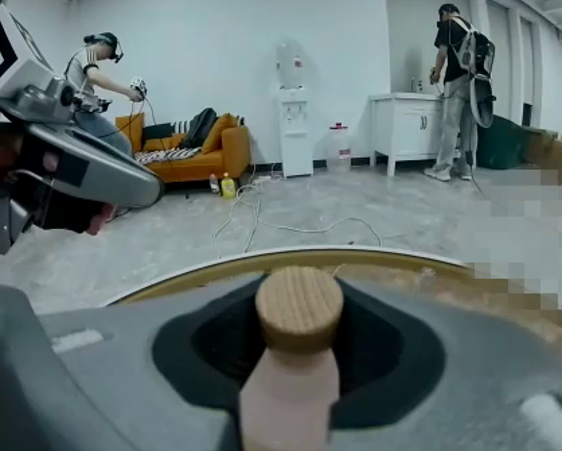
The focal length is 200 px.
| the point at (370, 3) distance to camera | 1.21 metres |
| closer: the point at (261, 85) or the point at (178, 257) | The point at (178, 257) |
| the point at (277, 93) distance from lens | 1.65 metres |
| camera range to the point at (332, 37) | 1.47 metres |
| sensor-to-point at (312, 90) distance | 1.79 metres |
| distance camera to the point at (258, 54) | 1.60 metres |
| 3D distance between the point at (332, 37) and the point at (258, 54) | 0.82 metres |
